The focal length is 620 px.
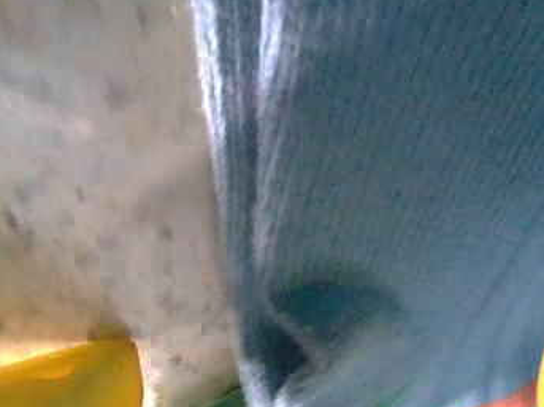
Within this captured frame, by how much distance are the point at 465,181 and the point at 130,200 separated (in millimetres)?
46

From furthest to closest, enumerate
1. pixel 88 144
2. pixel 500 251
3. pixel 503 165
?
pixel 500 251, pixel 503 165, pixel 88 144

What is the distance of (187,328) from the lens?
10.1 centimetres

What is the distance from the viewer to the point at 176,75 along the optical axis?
6.5cm

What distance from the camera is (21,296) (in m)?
0.080

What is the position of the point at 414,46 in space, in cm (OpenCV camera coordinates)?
(1.5, -1.7, 6.5)

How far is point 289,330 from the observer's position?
0.094m

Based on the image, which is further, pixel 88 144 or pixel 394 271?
pixel 394 271

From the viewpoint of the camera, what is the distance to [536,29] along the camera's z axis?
0.226 feet

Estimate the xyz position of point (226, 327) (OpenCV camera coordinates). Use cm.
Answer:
(-0.7, 2.0, 10.6)

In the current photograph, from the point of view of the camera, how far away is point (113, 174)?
0.234ft

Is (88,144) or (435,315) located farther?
(435,315)

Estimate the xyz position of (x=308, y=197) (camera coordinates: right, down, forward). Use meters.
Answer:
(0.005, -0.001, 0.078)

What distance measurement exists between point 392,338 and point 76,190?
0.208 feet

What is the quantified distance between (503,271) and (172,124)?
0.250 ft

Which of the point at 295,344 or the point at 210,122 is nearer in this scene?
the point at 210,122

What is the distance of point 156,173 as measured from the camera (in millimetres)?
74

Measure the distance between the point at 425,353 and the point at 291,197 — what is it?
0.214 ft

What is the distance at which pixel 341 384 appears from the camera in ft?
0.347

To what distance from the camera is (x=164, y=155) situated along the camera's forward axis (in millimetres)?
72

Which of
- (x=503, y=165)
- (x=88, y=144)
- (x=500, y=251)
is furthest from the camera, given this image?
(x=500, y=251)
